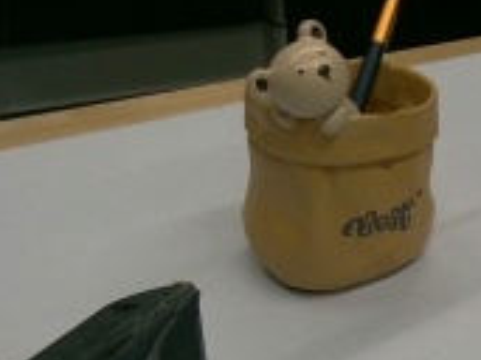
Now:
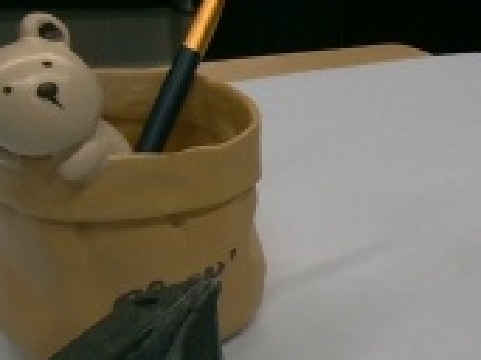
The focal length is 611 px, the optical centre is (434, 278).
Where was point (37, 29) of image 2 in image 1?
[310, 31]
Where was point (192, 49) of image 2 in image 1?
[380, 42]
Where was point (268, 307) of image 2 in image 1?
[431, 243]
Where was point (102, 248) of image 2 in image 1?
[340, 185]
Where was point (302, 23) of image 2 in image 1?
hidden
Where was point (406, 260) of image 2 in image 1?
out of view
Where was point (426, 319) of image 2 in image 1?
out of view
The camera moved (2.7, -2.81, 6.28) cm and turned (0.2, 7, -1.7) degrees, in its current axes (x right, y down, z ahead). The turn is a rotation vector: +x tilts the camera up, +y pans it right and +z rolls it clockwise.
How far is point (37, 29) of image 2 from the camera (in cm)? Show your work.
In image 1: (310, 31)
Lens distortion: small
Corrected for the turn = (310, 31) rotated by (-0.2, -7, 1.7) degrees = (238, 21)
Parallax in x = 238 - 37 = 201 px
Pixels from centre = 238 - 434 = -196 px
Depth = (focal length * move right - pixels from centre * move ahead) / parallax = (611 * 2.7 - (-196) * 6.28) / 201 = (1649.7 - (-1230.88)) / 201 = 2880.58 / 201 = 14.3 cm
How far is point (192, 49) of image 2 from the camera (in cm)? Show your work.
In image 1: (380, 42)
Lens distortion: small
Corrected for the turn = (380, 42) rotated by (-0.2, -7, 1.7) degrees = (311, 38)
Parallax in x = 311 - 192 = 119 px
Pixels from centre = 311 - 434 = -123 px
Depth = (focal length * move right - pixels from centre * move ahead) / parallax = (611 * 2.7 - (-123) * 6.28) / 119 = (1649.7 - (-772.44)) / 119 = 2422.14 / 119 = 20.4 cm
